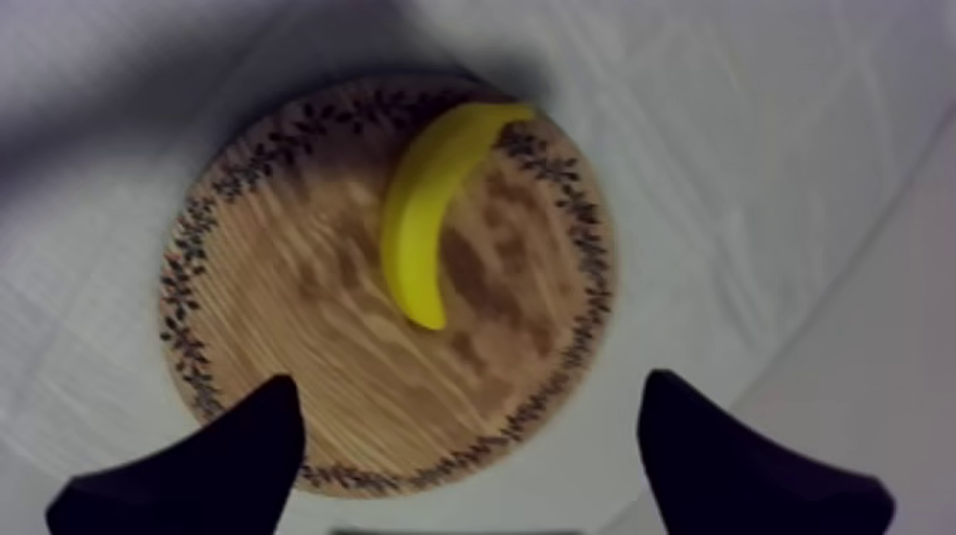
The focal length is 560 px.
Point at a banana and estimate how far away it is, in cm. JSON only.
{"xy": [417, 214], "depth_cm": 27.9}
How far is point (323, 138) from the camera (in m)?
0.27
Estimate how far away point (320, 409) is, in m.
0.34
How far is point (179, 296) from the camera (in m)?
0.27
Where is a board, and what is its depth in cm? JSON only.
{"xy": [271, 285], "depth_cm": 29.9}
